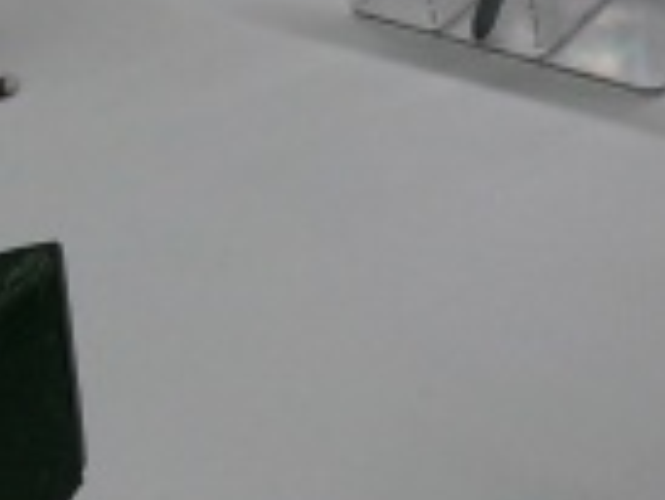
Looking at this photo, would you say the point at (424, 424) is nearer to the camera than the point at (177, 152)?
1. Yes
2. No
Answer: 1
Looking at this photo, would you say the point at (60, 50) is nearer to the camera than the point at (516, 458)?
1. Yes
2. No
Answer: 2
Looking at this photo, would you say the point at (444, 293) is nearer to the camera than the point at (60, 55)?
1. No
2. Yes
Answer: 2
